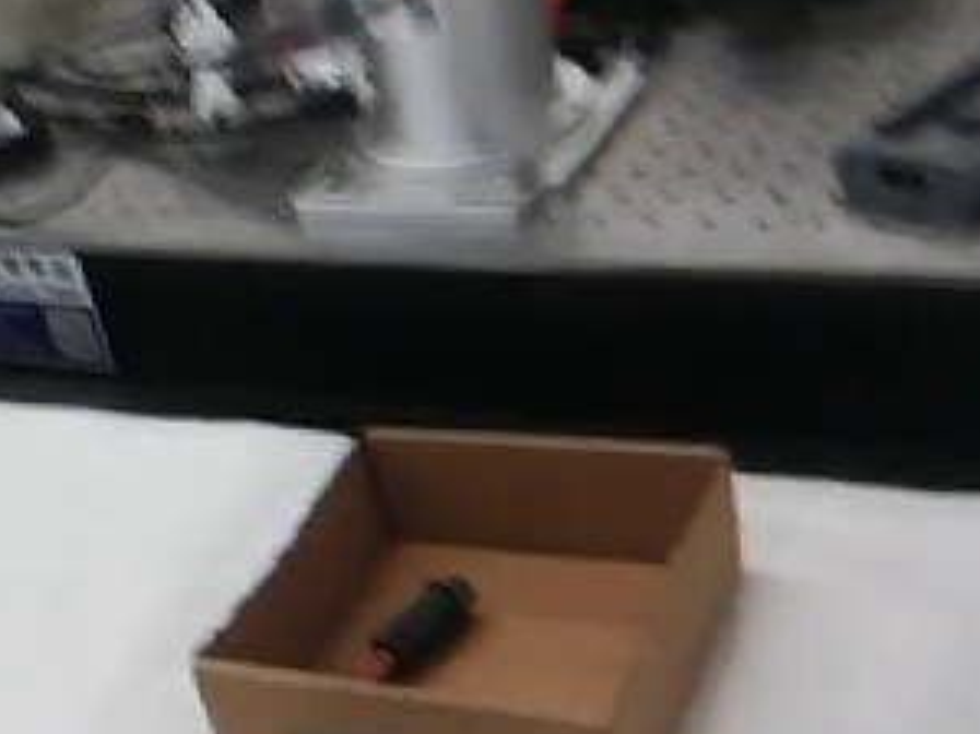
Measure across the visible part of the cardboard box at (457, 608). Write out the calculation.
Actual size ≈ 15.7 cm
Opposite edges: (271, 573), (703, 654)
Size in the image = √((703 − 271)² + (654 − 573)²) = 440 px
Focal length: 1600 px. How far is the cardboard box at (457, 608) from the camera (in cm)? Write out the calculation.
Depth = focal length × actual size ÷ size in the image = 1600 × 15.7 ÷ 440 = 57.1 cm
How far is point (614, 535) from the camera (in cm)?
60.0
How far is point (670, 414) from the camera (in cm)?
70.1
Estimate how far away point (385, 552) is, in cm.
64.2
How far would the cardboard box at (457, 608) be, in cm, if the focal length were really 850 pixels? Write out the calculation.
Depth = focal length × actual size ÷ size in the image = 850 × 15.7 ÷ 440 = 30.3 cm
